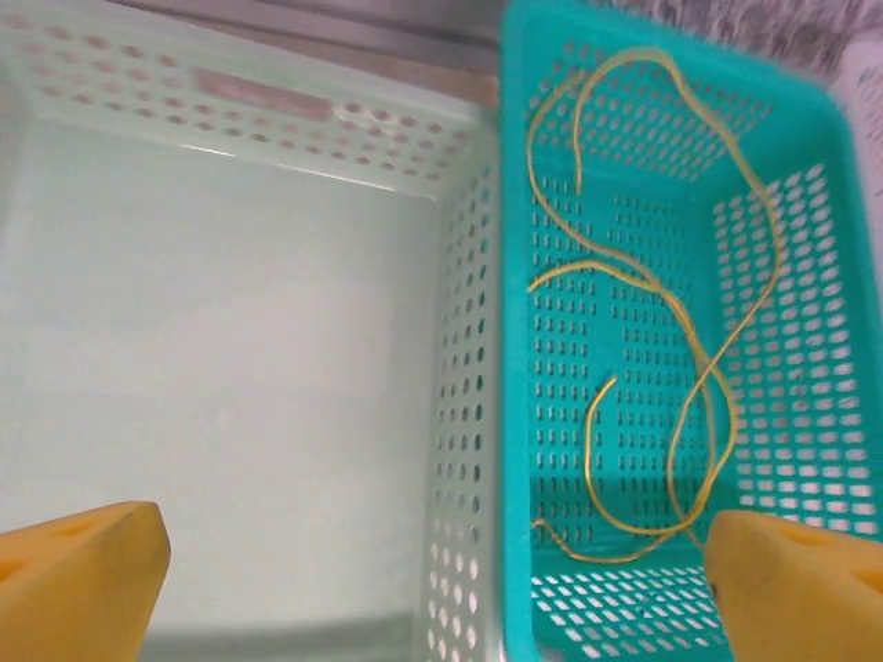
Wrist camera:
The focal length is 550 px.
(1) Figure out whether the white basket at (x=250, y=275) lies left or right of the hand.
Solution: left
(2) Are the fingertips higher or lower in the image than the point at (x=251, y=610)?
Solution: higher
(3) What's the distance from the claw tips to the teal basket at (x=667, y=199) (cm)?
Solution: 41.0
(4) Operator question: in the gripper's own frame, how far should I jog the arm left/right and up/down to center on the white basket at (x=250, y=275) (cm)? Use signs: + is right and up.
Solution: -10.6, -3.3
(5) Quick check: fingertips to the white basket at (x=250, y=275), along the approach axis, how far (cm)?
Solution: 22.3
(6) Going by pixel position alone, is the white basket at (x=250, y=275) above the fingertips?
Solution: yes
